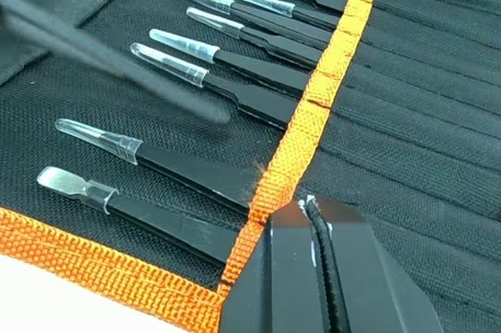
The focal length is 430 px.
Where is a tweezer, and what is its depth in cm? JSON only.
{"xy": [205, 240], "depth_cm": 10.2}
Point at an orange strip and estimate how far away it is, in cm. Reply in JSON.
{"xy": [295, 150], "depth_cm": 12.1}
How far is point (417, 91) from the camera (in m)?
0.146
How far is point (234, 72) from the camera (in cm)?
14.2
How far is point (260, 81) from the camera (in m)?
0.140
